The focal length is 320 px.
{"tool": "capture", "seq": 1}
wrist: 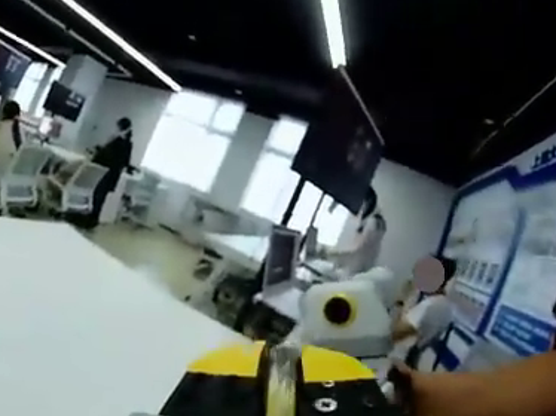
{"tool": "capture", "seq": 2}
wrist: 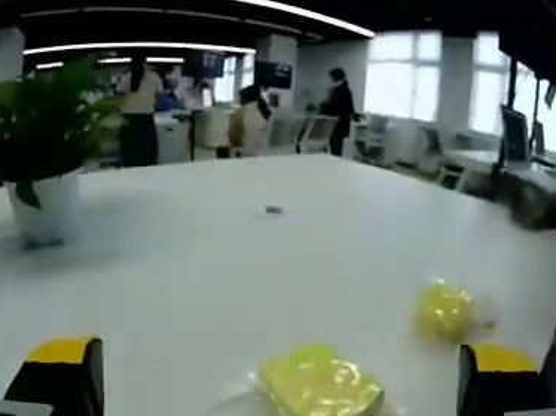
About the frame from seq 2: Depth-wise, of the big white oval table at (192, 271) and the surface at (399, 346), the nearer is the surface at (399, 346).
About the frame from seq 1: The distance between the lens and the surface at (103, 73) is 4.94 m.
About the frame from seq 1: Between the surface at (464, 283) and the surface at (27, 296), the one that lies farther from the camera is the surface at (464, 283).
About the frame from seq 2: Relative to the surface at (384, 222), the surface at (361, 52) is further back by 4.47 m.
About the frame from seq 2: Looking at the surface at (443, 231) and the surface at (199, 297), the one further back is the surface at (443, 231).
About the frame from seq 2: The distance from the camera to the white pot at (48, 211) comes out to 0.43 m.
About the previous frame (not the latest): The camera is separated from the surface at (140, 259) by 3.10 m.
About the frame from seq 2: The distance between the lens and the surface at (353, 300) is 0.40 m.
